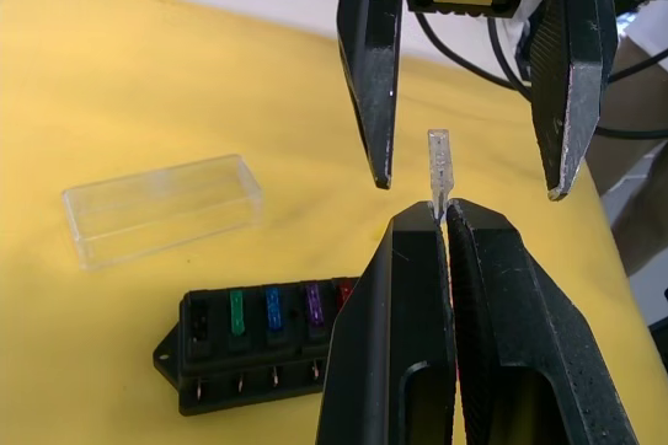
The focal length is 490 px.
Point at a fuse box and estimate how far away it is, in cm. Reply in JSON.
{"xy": [252, 344], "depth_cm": 19.9}
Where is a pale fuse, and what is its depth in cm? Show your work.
Position in the image: (441, 170)
Edges: (439, 129), (443, 220)
Size in pixels = √((443 - 439)² + (220 - 129)²) = 91 px
Actual size ≈ 1.9 cm
Depth = focal length × actual size / size in pixels = 490 × 1.9 / 91 = 10.2 cm
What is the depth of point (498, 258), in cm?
7.2
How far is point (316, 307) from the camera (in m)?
0.21
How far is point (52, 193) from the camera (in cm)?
27.4
